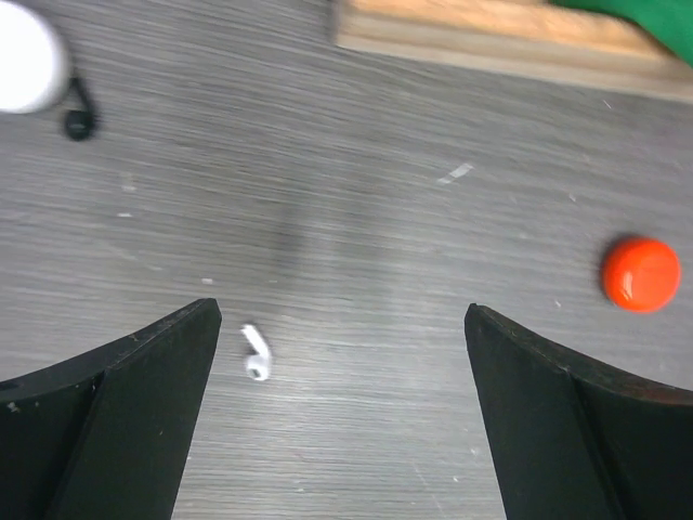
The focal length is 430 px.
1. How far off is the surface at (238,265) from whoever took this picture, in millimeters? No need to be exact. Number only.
241
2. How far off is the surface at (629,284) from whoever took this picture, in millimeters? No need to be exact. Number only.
269
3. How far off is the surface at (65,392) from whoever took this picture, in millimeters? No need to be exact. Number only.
69
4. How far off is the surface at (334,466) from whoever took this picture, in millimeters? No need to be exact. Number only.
268
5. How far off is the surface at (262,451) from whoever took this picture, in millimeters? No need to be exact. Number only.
258
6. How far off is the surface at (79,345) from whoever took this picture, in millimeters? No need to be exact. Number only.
230
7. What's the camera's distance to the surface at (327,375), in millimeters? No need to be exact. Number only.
259
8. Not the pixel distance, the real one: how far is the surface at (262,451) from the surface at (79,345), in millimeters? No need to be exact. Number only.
121
